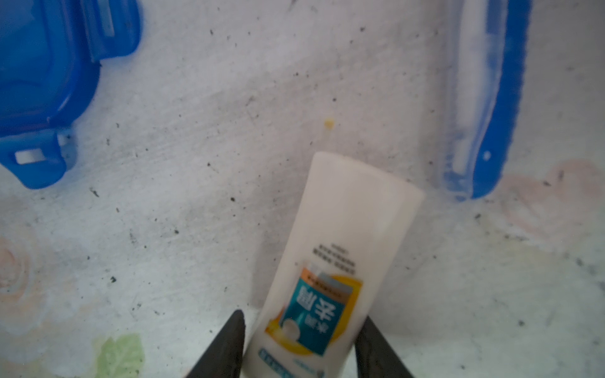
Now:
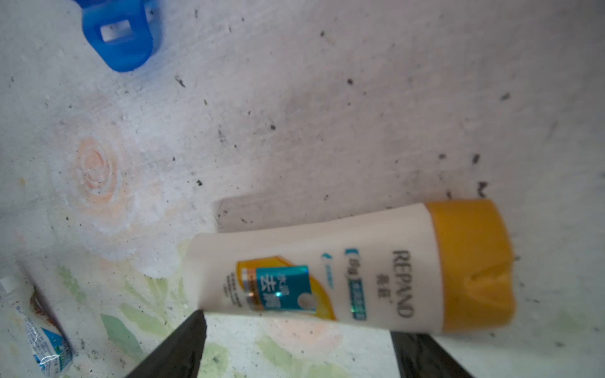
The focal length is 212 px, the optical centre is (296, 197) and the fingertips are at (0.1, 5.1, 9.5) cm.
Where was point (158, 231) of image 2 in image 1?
[72, 328]
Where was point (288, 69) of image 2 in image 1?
[185, 188]
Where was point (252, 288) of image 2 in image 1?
out of view
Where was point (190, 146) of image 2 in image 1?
[104, 246]
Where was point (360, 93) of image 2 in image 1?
[241, 208]
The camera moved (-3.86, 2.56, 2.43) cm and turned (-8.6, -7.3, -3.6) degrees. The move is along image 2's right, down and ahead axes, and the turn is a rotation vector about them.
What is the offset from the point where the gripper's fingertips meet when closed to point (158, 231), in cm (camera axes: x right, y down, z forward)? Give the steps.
In image 1: (72, 328)
Lens distortion: small, but non-square pixels can throw off triangulation
Depth by eye ~ 13.6 cm
Right of the camera = (x - centre x) * depth / focal length = (158 - 296) * 13.6 / 212 = -8.9 cm
Down from the camera = (y - centre y) * depth / focal length = (231 - 197) * 13.6 / 212 = 2.2 cm
Offset = (right, down, depth) - fingertips = (-8.9, 2.2, 13.6) - (0.1, 5.1, 9.5) = (-9.0, -2.9, 4.1) cm
If I closed now, would that point be between the fingertips? no
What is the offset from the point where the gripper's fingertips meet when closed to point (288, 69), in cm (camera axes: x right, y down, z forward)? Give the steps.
In image 1: (185, 188)
Lens distortion: small, but non-square pixels can throw off triangulation
Depth by eye ~ 8.9 cm
Right of the camera ~ -0.3 cm
Down from the camera ~ -5.0 cm
Offset = (right, down, depth) - fingertips = (-0.3, -5.0, 8.9) - (0.1, 5.1, 9.5) = (-0.4, -10.1, -0.6) cm
If I closed now, would that point be between the fingertips? no
